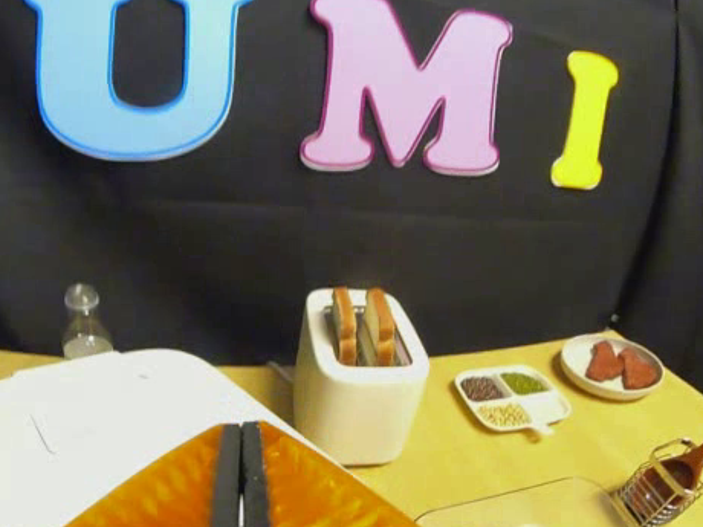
Query: Which is farther out, pixel (581, 268) or pixel (336, 92)?
Result: pixel (581, 268)
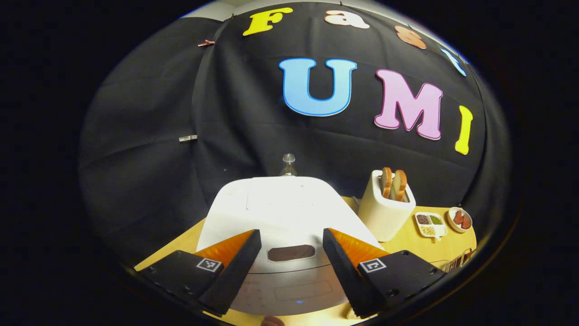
Query: Which is farther out, pixel (370, 71) or pixel (219, 142)?
Result: pixel (219, 142)
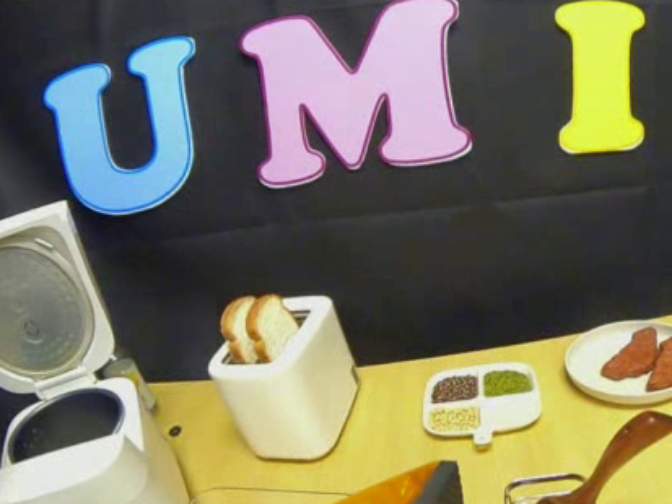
Query: Which is farther out, pixel (350, 293) or pixel (445, 36)?
Result: pixel (350, 293)
